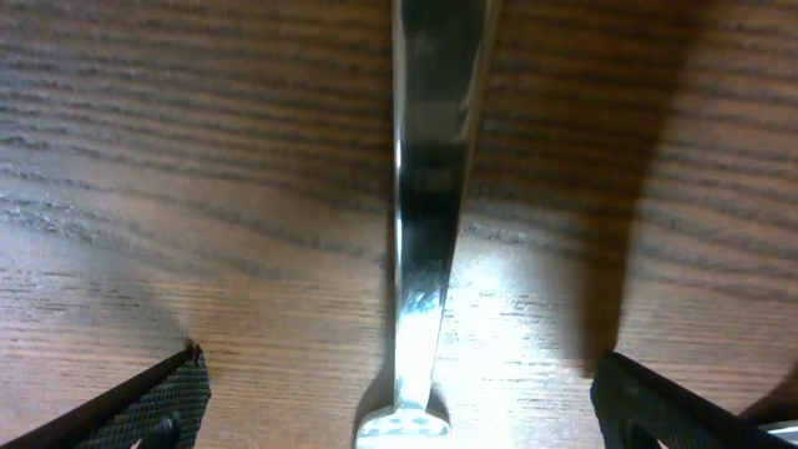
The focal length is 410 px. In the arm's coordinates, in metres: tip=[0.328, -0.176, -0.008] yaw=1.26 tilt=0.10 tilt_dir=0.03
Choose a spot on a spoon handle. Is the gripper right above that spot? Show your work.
Spoon handle: pixel (427, 187)
Spot straight below the gripper: (394, 371)
Error right in the image ≈ 0.005 m
Error up in the image ≈ 0.047 m
Image right, in the arm's axes = (cos(yaw), sin(yaw)) = (cos(1.26), sin(1.26)) = (0.306, 0.952)
Image up, in the arm's axes = (-sin(yaw), cos(yaw)) = (-0.952, 0.306)
Move = error right · image right + error up · image up = 0.005 · (0.306, 0.952) + 0.047 · (-0.952, 0.306) = (-0.043, 0.019) m
New position = tip + move = (0.328, -0.176) + (-0.043, 0.019) = (0.285, -0.157) m
Length of the move = √((-0.043)² + 0.019²) = 0.047 m
Lined up (within 0.02 m)? 0.047 ≥ 0.02, so no
